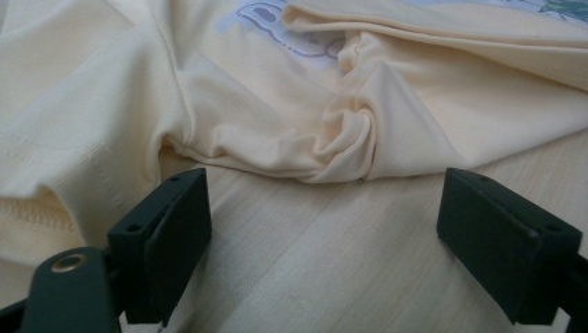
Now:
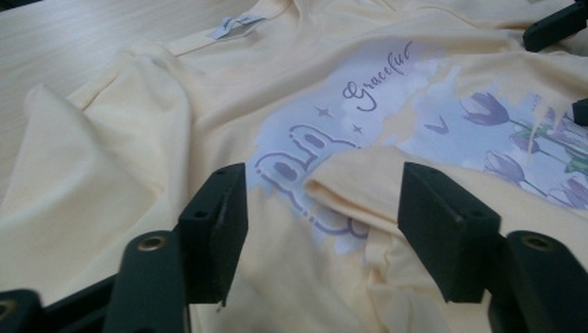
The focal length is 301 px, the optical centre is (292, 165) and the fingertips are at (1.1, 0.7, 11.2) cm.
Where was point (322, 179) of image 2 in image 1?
[300, 4]
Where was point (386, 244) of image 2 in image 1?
[357, 41]
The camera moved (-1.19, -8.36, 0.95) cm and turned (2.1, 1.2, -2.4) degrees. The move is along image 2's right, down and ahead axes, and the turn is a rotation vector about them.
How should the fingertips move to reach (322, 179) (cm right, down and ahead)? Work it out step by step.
In image 1: (300, 4)
Lens distortion: small
With the camera's turn undone = (300, 4) rotated by (-2.1, -1.2, 2.4) degrees = (300, 18)
Disparity in y = 18 − 179 = -161 px
Pixels from centre = 18 − 165 = -147 px
Depth = (focal length × move down − pixels from centre × move ahead) / disparity = (301 × (-8.36) − (-147) × 0.95) / (-161) = (-2516.36 − (-139.65)) / (-161) = -2376.71 / (-161) = 14.8 cm
Right of the camera = (x − centre x) × depth / focal length = (322 − 292) × 14.8 / 301 = 1.5 cm
Down from the camera = (y − centre y) × depth / focal length = (179 − 165) × 14.8 / 301 = 0.7 cm
From the fingertips = (right, down, depth) − fingertips = (1.5, 0.7, 14.8) − (1.1, 0.7, 11.2) = (0.4, 0.0, 3.6) cm
Between the fingers? no
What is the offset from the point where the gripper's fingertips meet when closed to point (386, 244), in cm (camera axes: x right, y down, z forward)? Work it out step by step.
In image 1: (357, 41)
Lens distortion: small
With the camera's turn undone = (357, 41) rotated by (-2.1, -1.2, 2.4) degrees = (354, 57)
Disparity in y = 57 − 244 = -187 px
Pixels from centre = 57 − 165 = -108 px
Depth = (focal length × move down − pixels from centre × move ahead) / disparity = (301 × (-8.36) − (-108) × 0.95) / (-187) = (-2516.36 − (-102.6)) / (-187) = -2413.76 / (-187) = 12.9 cm
Right of the camera = (x − centre x) × depth / focal length = (386 − 292) × 12.9 / 301 = 4.0 cm
Down from the camera = (y − centre y) × depth / focal length = (244 − 165) × 12.9 / 301 = 3.4 cm
From the fingertips = (right, down, depth) − fingertips = (4.0, 3.4, 12.9) − (1.1, 0.7, 11.2) = (2.9, 2.7, 1.7) cm
Between the fingers? no
